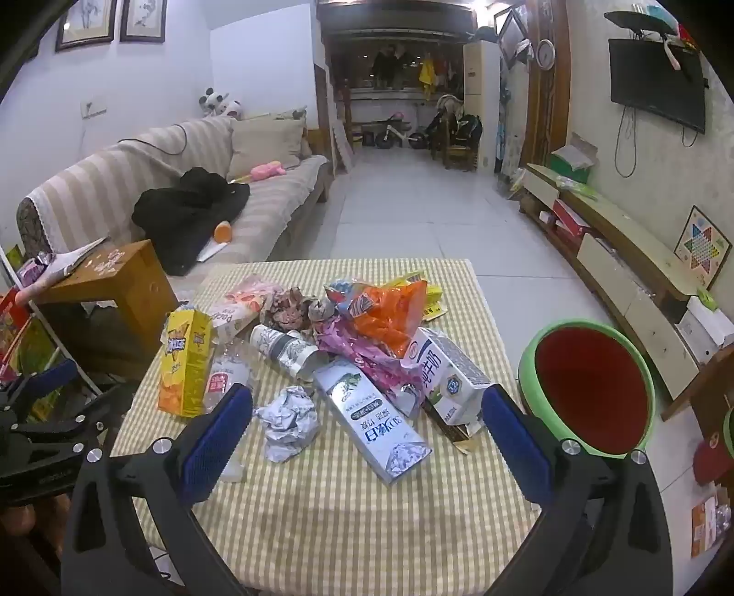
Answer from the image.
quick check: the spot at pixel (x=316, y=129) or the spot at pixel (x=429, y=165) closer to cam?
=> The spot at pixel (x=316, y=129)
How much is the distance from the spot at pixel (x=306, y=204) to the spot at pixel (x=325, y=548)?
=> 147.2 centimeters
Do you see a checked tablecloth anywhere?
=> Yes
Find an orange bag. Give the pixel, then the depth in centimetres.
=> (x=390, y=312), 33.0 centimeters
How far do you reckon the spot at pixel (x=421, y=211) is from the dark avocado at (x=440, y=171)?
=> There isn't a dark avocado in this view.
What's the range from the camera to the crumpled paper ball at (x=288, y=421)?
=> 25.5 centimeters
